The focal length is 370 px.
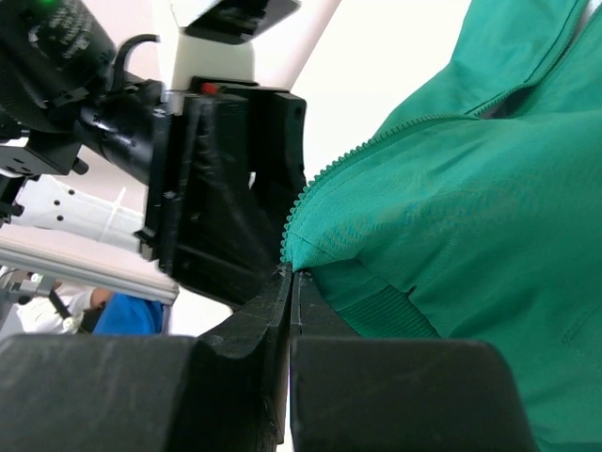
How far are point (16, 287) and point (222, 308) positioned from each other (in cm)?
63.8

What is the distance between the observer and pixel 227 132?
0.553ft

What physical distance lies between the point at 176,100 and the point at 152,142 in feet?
0.083

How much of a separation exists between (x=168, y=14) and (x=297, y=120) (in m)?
0.082

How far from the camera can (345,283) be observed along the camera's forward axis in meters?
0.153

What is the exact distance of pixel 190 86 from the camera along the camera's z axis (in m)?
0.182

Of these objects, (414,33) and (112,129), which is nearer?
(112,129)

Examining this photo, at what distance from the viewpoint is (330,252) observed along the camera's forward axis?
14.1 cm

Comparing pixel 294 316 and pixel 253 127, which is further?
pixel 253 127

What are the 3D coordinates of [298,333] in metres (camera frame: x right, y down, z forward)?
(-0.001, 0.024, 0.078)

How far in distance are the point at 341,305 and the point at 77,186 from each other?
2.496ft

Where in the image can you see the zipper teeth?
(360, 151)

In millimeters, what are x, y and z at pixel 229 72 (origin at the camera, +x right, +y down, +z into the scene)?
(-40, -80, 198)

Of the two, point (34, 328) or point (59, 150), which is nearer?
point (59, 150)

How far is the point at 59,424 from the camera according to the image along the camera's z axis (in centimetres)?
2.9

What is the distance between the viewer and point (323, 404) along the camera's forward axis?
0.029 meters

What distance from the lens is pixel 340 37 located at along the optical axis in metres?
0.703

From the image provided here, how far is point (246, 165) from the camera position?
0.182 metres
